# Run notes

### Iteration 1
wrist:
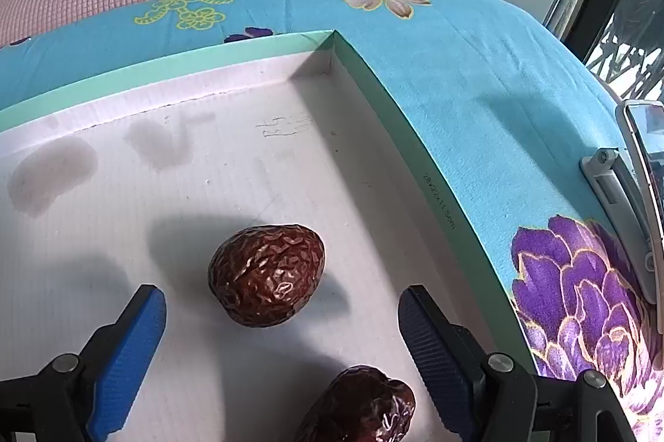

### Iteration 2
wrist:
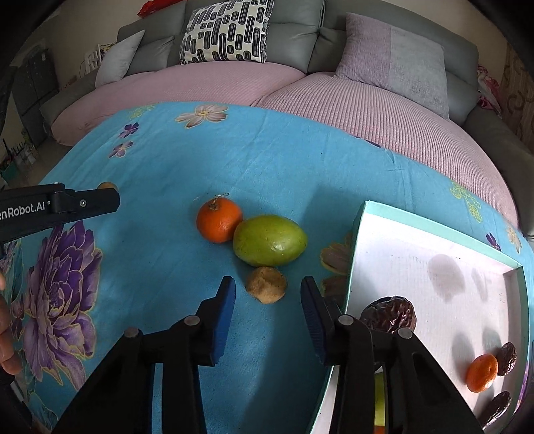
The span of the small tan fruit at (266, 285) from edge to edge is 0.025 m.
